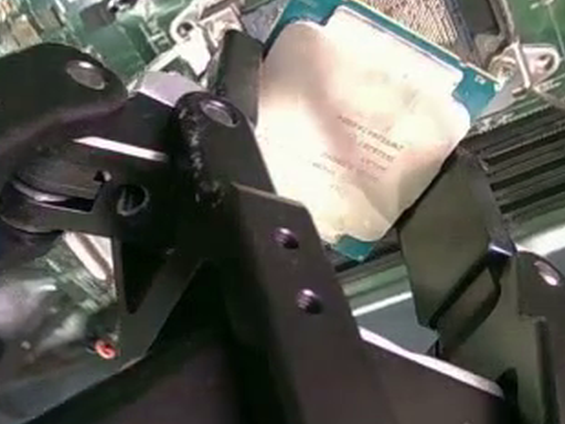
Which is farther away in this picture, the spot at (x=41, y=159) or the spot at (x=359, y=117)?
Out of the spot at (x=41, y=159) and the spot at (x=359, y=117), the one further from the camera is the spot at (x=359, y=117).
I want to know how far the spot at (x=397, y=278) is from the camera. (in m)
Measured from the camera, the spot at (x=397, y=278) is 0.272m away.
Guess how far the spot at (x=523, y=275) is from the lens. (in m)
The distance between the lens and the spot at (x=523, y=275) is 0.118m.
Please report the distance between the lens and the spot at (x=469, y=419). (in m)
The spot at (x=469, y=419) sits 0.087m from the camera.
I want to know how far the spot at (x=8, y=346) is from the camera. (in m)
The spot at (x=8, y=346) lies at roughly 0.317m from the camera.
